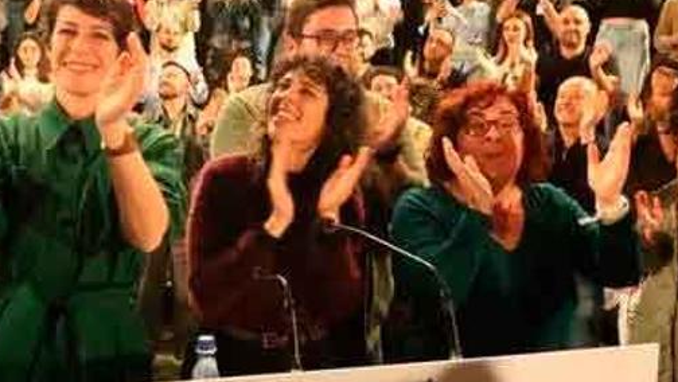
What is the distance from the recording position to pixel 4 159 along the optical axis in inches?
96.3

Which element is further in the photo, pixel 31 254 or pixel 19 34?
pixel 19 34

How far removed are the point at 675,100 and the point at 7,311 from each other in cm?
280

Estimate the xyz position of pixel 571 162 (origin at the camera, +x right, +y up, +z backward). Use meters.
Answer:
(0.67, 0.09, -3.36)

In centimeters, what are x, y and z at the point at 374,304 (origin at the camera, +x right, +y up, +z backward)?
(9, -29, -291)

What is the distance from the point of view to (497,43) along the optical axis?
18.8 ft

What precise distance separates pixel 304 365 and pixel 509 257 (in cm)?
60

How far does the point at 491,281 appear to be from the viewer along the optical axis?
294 cm

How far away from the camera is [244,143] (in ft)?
9.30

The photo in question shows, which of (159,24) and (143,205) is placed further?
(159,24)

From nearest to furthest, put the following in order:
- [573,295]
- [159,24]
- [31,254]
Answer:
[31,254]
[573,295]
[159,24]

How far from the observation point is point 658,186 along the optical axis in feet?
12.9

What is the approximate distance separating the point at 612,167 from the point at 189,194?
3.60 ft

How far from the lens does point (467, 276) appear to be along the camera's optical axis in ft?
9.63

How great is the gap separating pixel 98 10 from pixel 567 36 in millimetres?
2707

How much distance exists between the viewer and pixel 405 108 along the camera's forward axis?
3.05 meters

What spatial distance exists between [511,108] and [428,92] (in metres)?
0.57

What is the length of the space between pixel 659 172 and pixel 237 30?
3.87 meters

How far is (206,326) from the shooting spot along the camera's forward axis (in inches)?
110

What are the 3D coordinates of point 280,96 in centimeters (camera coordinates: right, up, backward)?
(-15, 24, -285)

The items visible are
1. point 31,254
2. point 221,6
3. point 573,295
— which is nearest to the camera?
point 31,254

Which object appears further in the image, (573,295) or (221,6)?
(221,6)

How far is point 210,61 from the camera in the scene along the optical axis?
22.4 feet
